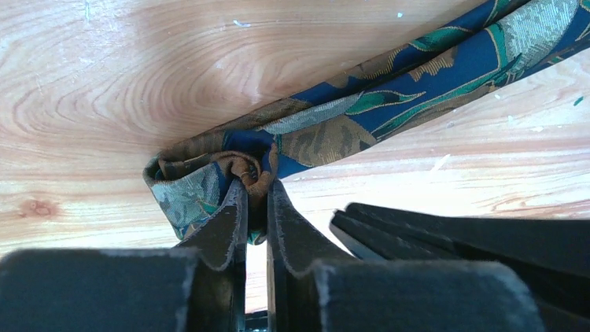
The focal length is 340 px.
### from the fingertips, is the fabric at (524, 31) under 6 cm away
Reply YES or NO.
NO

